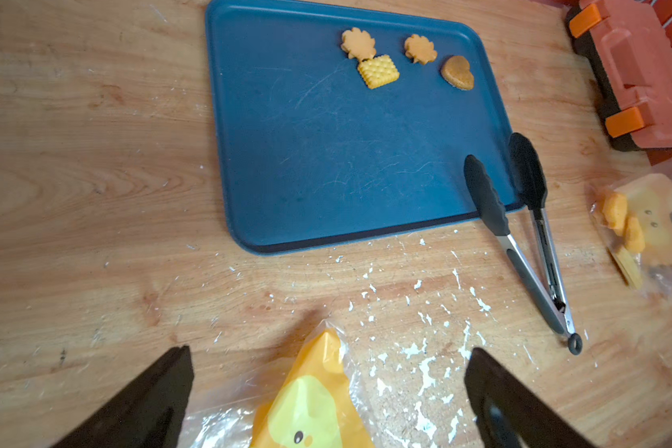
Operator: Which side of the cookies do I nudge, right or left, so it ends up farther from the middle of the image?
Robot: left
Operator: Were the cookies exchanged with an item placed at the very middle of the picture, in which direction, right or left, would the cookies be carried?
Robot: left
